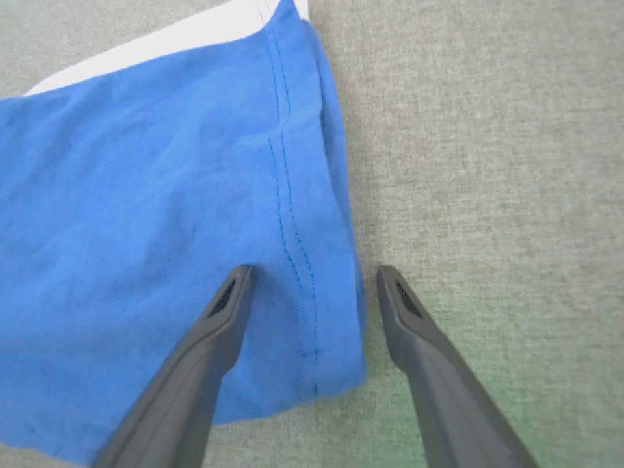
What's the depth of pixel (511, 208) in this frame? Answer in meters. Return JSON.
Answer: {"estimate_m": 0.103}
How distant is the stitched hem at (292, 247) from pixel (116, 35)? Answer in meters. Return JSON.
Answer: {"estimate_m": 0.174}
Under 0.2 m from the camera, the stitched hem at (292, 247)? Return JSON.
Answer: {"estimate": true}
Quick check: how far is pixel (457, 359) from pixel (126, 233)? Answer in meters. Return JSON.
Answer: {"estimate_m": 0.118}
